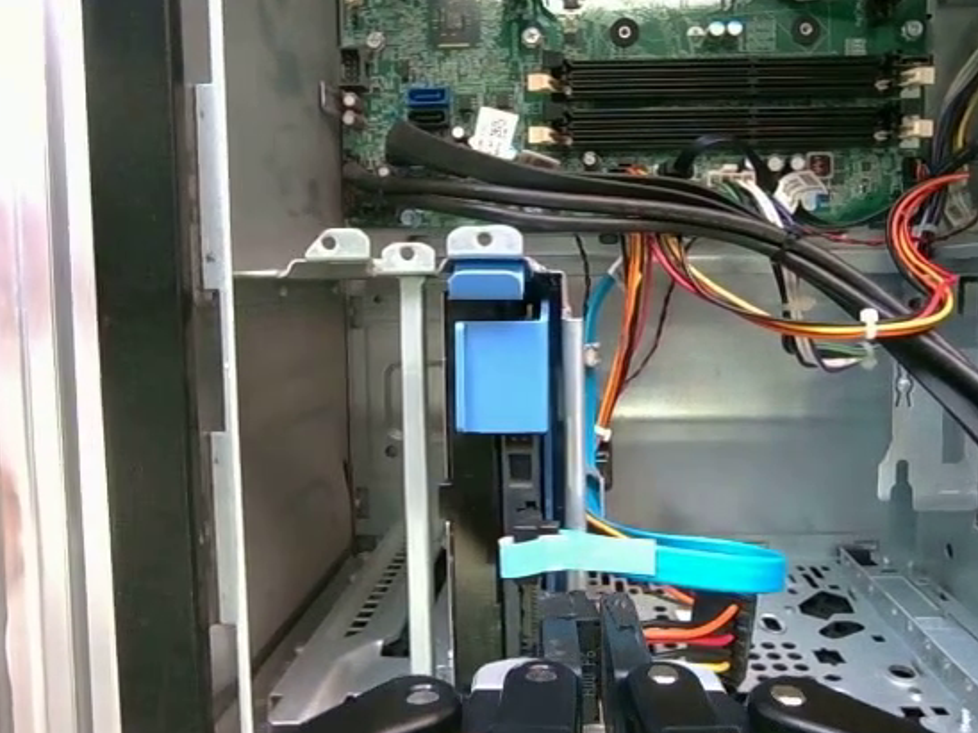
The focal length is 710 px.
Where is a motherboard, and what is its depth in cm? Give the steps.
Pixel: (584, 31)
Edges: (343, 57), (925, 57)
Apparent size = 925 - 343 = 582 px
Physical size ≈ 23.6 cm
Distance from the camera = focal length · physical size / apparent size = 710 · 23.6 / 582 = 28.8 cm
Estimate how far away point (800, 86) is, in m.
0.290
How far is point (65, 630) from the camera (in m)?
0.157
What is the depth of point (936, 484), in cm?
26.0
